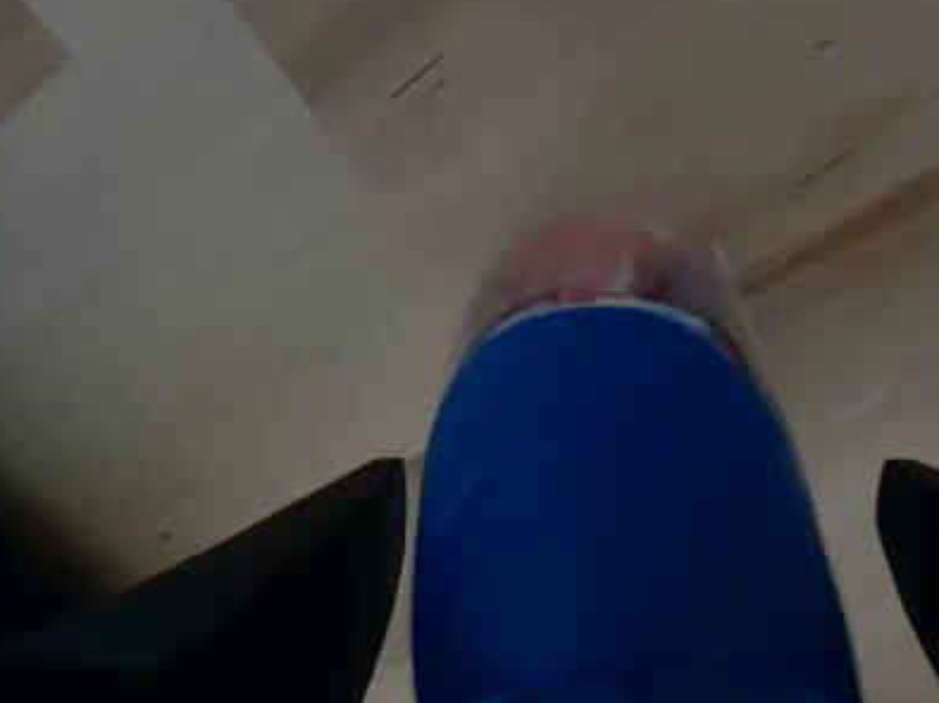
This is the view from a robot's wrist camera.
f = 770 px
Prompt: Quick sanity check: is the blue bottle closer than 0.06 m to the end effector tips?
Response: Yep.

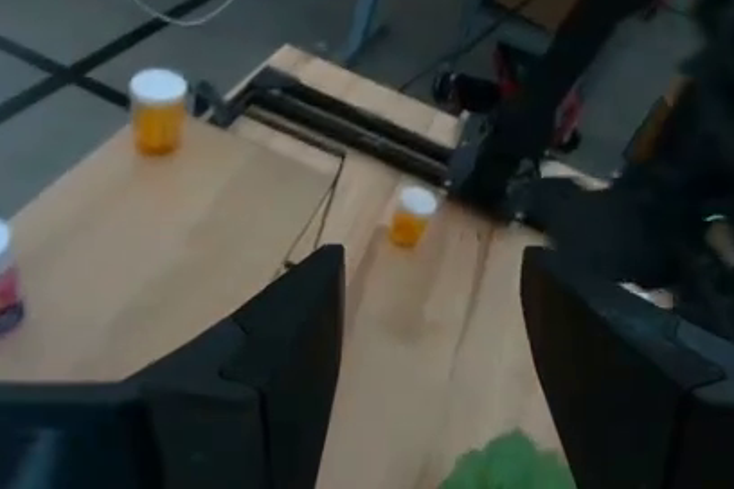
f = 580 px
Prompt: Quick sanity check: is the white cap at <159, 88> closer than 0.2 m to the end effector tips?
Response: Nope.

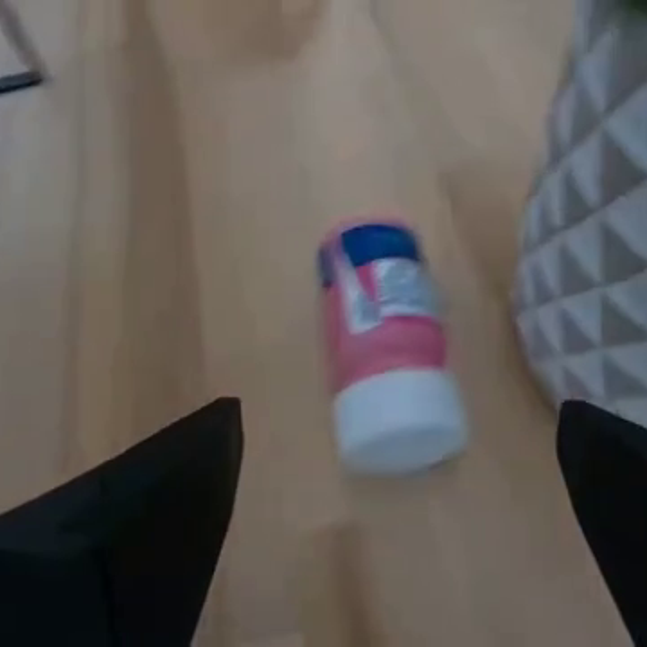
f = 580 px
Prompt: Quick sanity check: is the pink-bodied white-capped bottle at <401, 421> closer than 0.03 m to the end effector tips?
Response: Nope.

